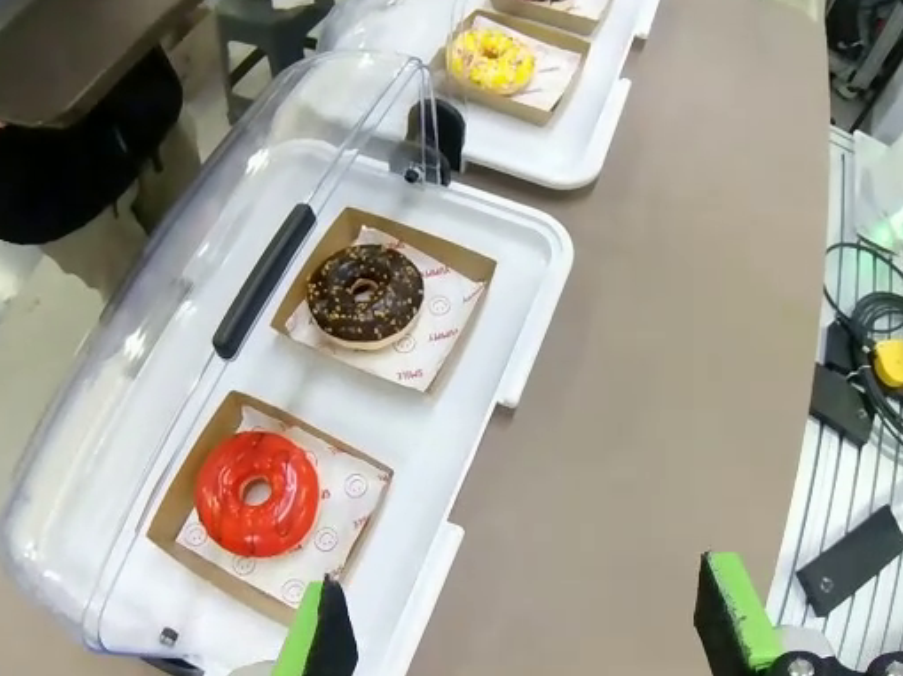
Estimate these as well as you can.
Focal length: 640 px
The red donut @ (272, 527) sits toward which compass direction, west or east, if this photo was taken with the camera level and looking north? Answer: west
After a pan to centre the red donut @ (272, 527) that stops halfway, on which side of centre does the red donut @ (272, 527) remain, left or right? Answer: left
